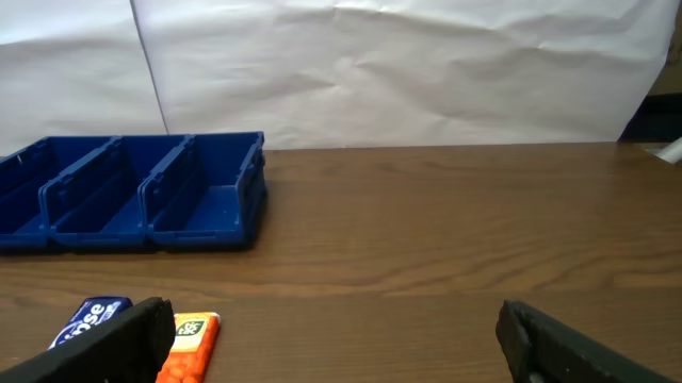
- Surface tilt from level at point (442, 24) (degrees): 89°
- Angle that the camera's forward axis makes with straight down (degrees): 60°
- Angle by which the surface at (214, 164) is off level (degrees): 87°
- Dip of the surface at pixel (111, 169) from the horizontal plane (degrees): 90°
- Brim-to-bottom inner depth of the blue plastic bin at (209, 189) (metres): 0.079 m
